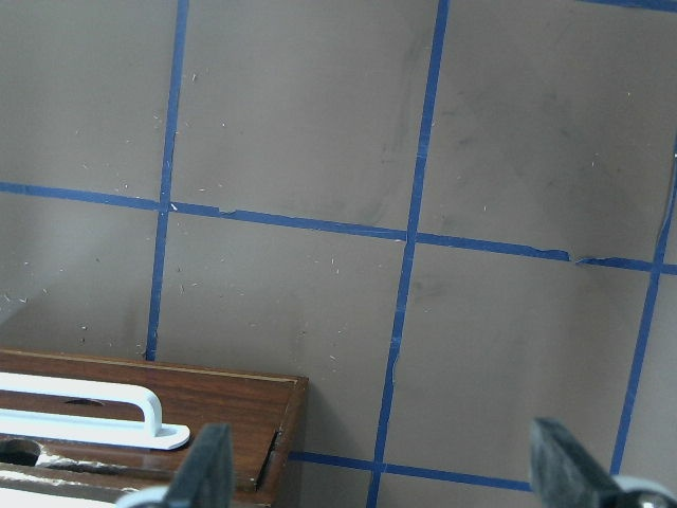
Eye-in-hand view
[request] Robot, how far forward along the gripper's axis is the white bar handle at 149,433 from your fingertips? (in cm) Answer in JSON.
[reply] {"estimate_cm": 19.6}
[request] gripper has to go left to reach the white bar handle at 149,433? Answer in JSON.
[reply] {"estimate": true}
